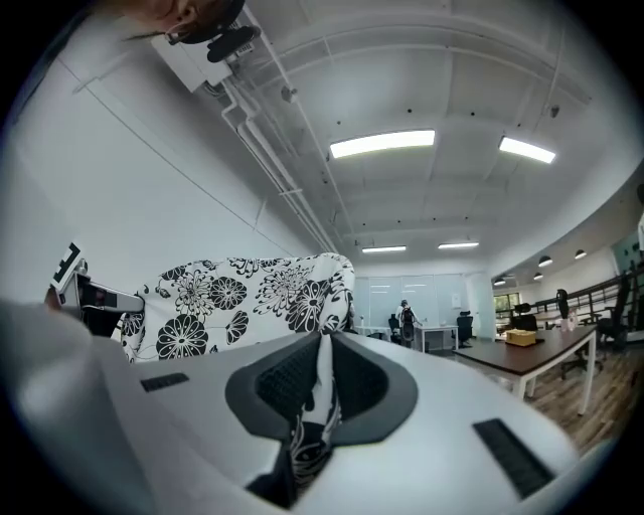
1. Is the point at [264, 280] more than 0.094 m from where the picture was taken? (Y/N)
Y
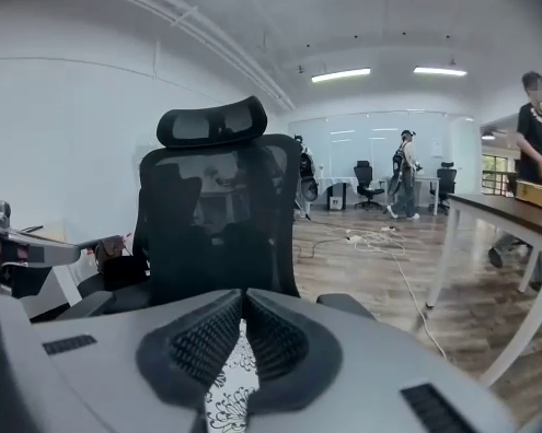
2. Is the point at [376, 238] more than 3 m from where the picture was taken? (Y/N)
N
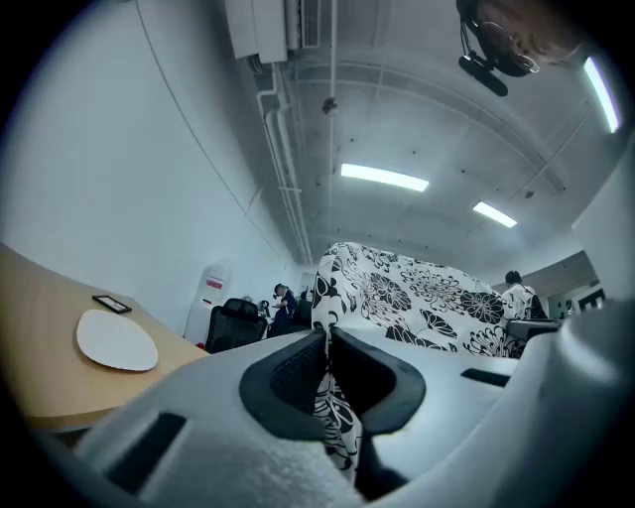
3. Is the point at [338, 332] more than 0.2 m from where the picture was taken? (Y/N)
N
